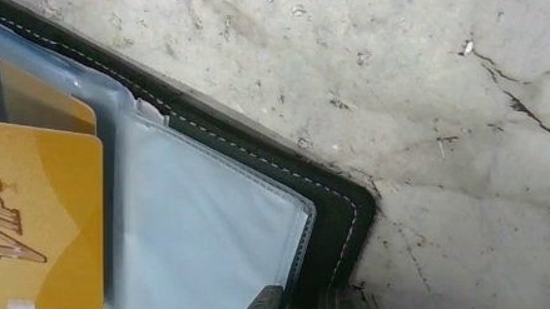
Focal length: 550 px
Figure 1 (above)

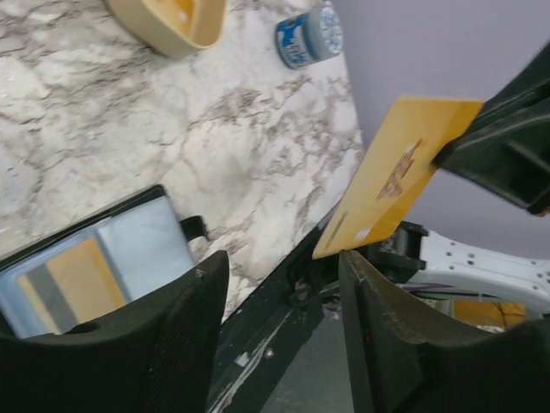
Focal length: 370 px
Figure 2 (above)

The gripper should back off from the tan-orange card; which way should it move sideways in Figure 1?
Right.
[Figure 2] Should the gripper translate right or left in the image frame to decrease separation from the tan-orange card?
Right.
